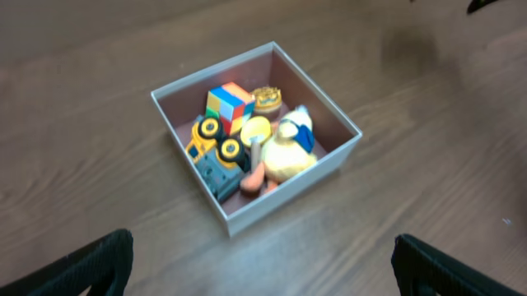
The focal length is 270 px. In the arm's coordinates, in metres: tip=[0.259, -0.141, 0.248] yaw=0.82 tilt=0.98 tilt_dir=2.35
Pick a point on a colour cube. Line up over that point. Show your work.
Colour cube: at (231, 102)
Where the gripper would land: (248, 284)
Offset right in the picture ≈ -0.033 m
Offset up in the picture ≈ 0.220 m
Picture right, in the arm's axes = (cos(yaw), sin(yaw)) = (cos(0.82), sin(0.82)) = (0.682, 0.731)
Picture up, in the arm's axes = (-sin(yaw), cos(yaw)) = (-0.731, 0.682)
Move = offset right · picture right + offset up · picture up = -0.033 · (0.682, 0.731) + 0.220 · (-0.731, 0.682) = (-0.183, 0.126) m
New position = tip + move = (0.259, -0.141) + (-0.183, 0.126) = (0.076, -0.015) m
Distance to move = √((-0.183)² + 0.126²) = 0.222 m
Lined up to begin with (within 0.02 m)? 0.222 ≥ 0.02, so no
